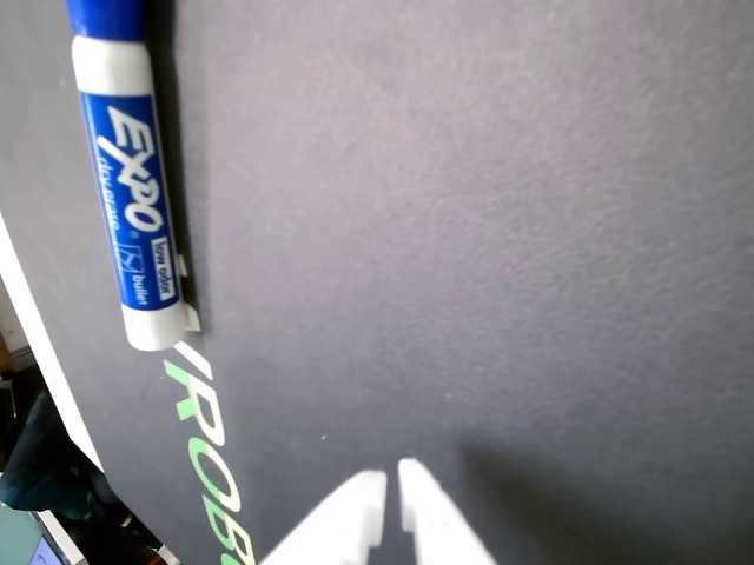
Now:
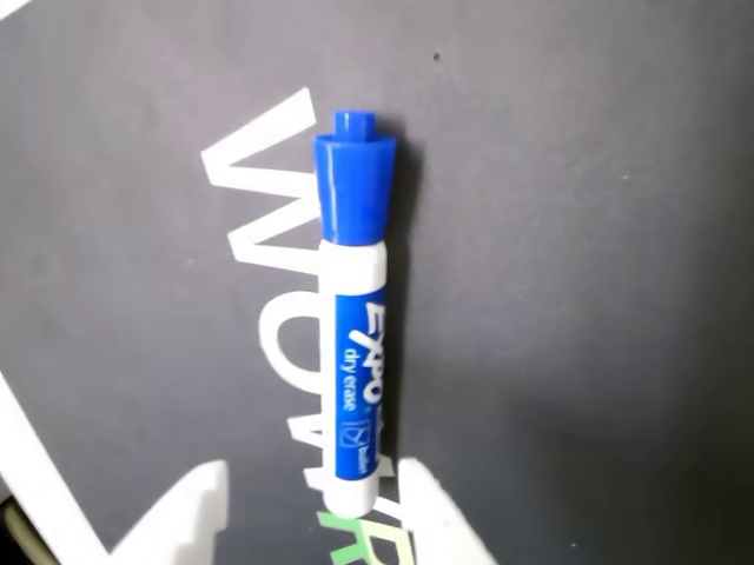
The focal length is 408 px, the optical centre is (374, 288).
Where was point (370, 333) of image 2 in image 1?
[120, 145]
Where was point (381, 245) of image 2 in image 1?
[132, 47]
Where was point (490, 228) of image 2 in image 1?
[234, 50]
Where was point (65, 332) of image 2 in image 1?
[13, 151]
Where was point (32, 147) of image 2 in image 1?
out of view
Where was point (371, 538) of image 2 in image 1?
[197, 395]
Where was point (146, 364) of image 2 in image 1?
[54, 187]
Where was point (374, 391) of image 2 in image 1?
[139, 216]
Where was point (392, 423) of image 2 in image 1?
[192, 273]
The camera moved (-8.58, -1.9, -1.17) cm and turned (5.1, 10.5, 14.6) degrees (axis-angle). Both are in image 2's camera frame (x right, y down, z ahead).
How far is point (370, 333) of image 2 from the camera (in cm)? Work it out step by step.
In image 1: (120, 145)
Lens distortion: small
Without the rotation = (120, 145) rotated by (-5.1, -10.5, -14.6) degrees = (-19, 253)
Shift in x = -19 - 370 = -389 px
Pixels from centre = -19 - 374 = -393 px
Depth = (focal length × move right - pixels from centre × move ahead) / shift = (408 × (-8.58) - (-393) × (-1.17)) / (-389) = (-3500.64 - 459.81) / (-389) = -3960.45 / (-389) = 10.2 cm
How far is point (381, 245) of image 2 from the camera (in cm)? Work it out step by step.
In image 1: (132, 47)
Lens distortion: small
Without the rotation = (132, 47) rotated by (-5.1, -10.5, -14.6) degrees = (-26, 146)
Shift in x = -26 - 381 = -407 px
Pixels from centre = -26 - 374 = -400 px
Depth = (focal length × move right - pixels from centre × move ahead) / shift = (408 × (-8.58) - (-400) × (-1.17)) / (-407) = (-3500.64 - 468) / (-407) = -3968.64 / (-407) = 9.8 cm
